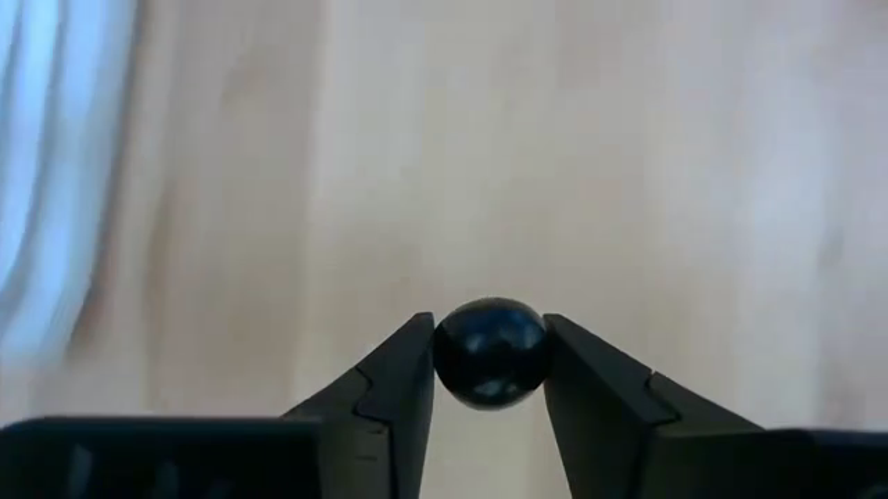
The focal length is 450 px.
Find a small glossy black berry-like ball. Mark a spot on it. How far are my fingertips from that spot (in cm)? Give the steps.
Where the fingertips would meet: pixel (489, 332), depth ≈ 11.0 cm
Small glossy black berry-like ball: pixel (489, 352), depth ≈ 8.8 cm
Forward = object depth - fingertip depth = 8.8 - 11.0 = -2.2 cm
Right of the fingertips ≈ -0.2 cm
Down from the fingertips ≈ 0.0 cm
Straight-line distance = √(forward² + right² + down²) = √((-2.2)² + (-0.2)² + 0.0²) = 2.2 cm
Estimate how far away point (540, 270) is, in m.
0.17
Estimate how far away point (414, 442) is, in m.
0.08
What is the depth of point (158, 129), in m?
0.14
